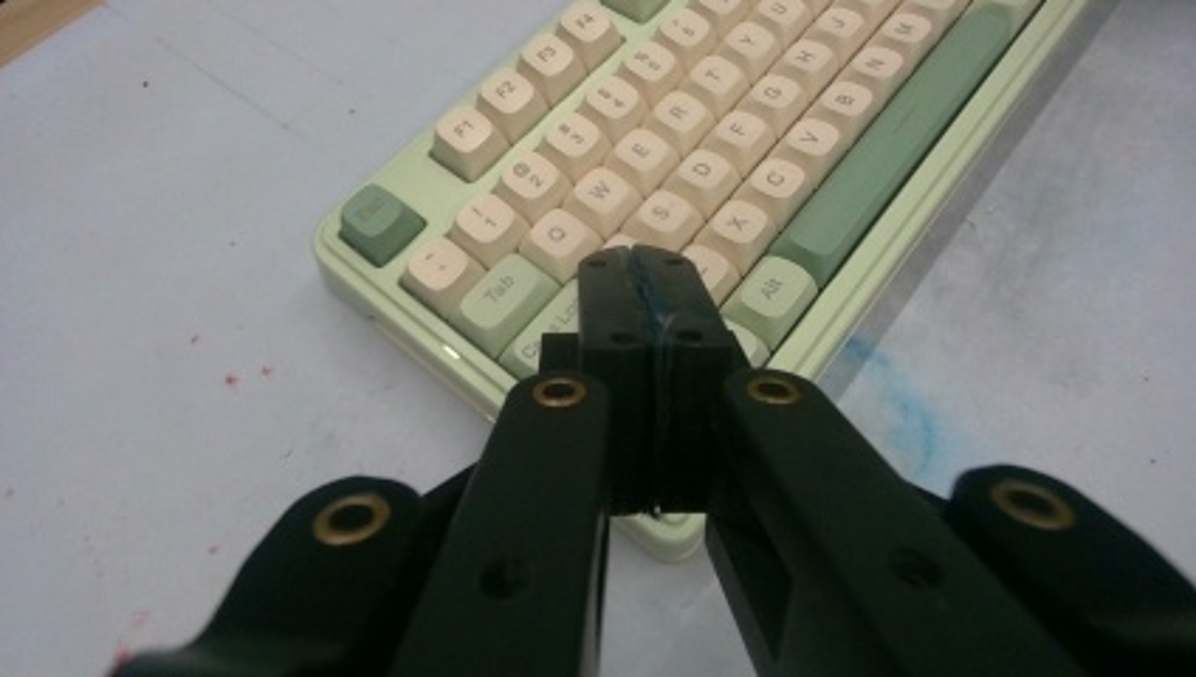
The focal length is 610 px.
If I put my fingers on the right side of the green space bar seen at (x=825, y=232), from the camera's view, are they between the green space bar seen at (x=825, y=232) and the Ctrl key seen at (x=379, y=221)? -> No
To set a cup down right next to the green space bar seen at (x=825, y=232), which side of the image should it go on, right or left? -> Right
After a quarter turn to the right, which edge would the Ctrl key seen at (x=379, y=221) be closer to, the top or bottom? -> Top
